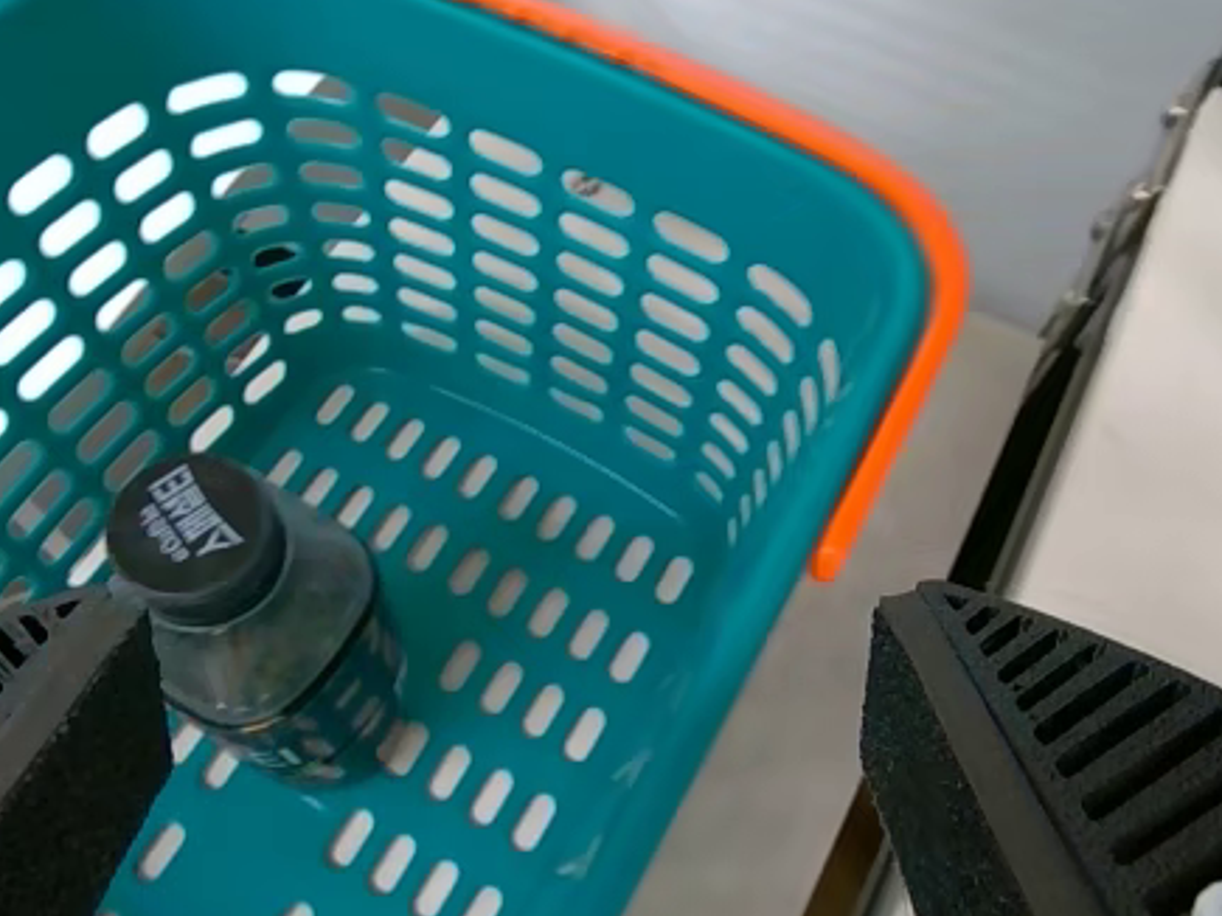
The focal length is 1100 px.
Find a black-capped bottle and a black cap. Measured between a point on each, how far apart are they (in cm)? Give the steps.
Black-capped bottle: at (279, 647), depth ~ 28.3 cm
Black cap: at (198, 538), depth ~ 25.8 cm
Gap in the image plane ~ 3.1 cm
Depth gap = 28.3 - 25.8 = 2.5 cm
Distance = sqrt(gap in the image plane**2 + depth gap**2) = sqrt(3.1**2 + 2.5**2) = 4.0 cm
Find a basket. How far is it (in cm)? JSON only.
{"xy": [290, 198], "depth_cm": 39.7}
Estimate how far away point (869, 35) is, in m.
0.610
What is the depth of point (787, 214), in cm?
30.6
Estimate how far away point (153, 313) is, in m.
0.379
